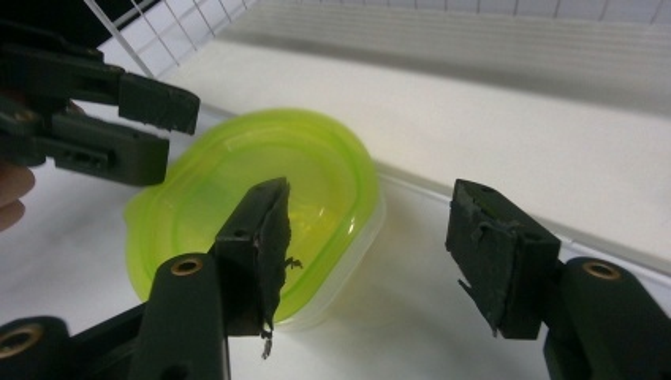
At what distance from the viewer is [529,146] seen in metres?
0.178

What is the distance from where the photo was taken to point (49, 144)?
0.130 meters

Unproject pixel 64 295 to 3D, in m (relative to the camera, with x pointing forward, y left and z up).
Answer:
(0.219, 0.174, -0.068)

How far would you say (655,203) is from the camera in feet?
0.476

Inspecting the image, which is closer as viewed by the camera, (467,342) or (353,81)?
(467,342)

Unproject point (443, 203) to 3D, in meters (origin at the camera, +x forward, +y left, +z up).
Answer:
(0.188, -0.059, -0.008)

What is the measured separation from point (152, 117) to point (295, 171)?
3.78 inches

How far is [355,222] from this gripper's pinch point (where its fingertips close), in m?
0.011

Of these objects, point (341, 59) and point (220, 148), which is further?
point (341, 59)

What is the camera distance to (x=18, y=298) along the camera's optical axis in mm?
227

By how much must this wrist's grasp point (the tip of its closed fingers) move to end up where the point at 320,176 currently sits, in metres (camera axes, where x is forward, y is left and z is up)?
(0.037, 0.015, 0.012)

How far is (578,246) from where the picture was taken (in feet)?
0.505

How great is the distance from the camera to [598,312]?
57mm

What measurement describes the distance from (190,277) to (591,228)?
160 millimetres

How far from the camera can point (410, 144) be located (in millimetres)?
201

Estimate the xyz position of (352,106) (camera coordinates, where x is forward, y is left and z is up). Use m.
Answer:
(0.232, -0.012, 0.056)

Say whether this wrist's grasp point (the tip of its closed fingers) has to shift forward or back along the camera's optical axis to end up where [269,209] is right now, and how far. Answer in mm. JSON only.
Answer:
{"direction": "back", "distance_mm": 30}

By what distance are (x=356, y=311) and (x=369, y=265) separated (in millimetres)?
24

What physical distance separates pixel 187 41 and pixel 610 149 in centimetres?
40.6

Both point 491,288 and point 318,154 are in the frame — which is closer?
point 491,288

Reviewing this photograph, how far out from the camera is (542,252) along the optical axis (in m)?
0.070

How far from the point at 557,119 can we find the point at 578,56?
0.056 m

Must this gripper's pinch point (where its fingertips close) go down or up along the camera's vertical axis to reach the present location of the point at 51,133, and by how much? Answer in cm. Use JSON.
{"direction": "up", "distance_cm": 2.8}

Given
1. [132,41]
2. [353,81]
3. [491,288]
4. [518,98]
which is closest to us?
[491,288]

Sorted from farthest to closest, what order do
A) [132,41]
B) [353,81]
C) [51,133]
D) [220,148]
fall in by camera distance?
[132,41], [353,81], [220,148], [51,133]

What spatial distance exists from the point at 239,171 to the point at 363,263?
7.8 cm

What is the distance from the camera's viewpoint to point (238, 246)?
69mm
